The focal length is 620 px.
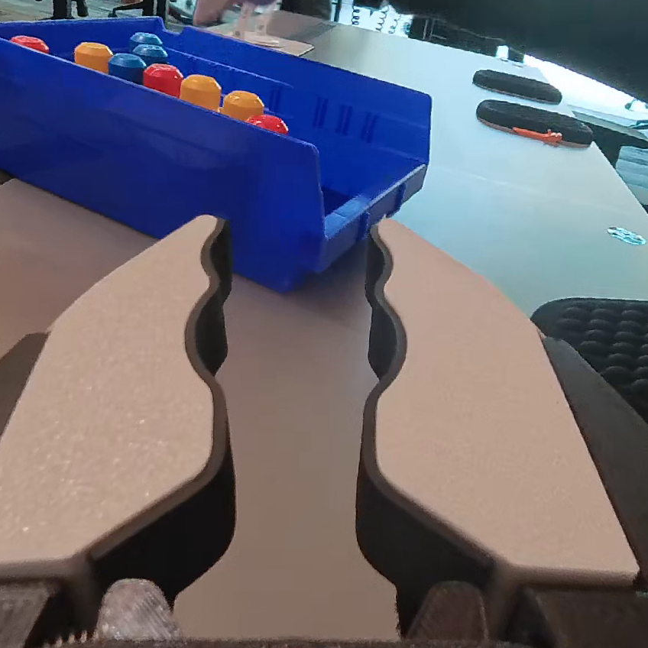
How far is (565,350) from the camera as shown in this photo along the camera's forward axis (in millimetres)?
94

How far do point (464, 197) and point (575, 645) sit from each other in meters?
0.579

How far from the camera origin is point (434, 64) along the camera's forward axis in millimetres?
1364

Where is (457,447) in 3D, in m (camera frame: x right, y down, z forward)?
(0.016, 0.014, 0.078)

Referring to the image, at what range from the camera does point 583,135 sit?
95.4 centimetres

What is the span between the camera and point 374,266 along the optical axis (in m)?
0.120

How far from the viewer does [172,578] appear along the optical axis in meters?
0.074

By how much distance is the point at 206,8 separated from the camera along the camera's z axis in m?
0.425

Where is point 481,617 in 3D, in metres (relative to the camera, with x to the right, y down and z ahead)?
(0.015, 0.027, 0.061)

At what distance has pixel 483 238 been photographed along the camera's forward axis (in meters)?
0.530

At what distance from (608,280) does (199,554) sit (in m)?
0.500

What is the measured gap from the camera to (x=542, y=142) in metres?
0.914

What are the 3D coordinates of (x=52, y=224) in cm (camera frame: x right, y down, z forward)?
(-18.2, -7.0, 40.3)

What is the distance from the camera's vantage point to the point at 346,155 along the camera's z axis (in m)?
0.525
